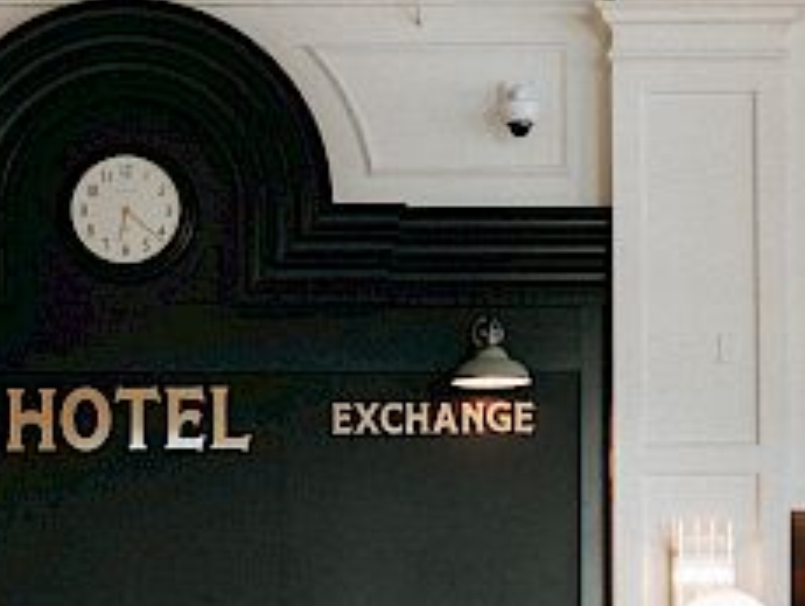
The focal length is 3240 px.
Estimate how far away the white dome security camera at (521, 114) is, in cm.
1135.2
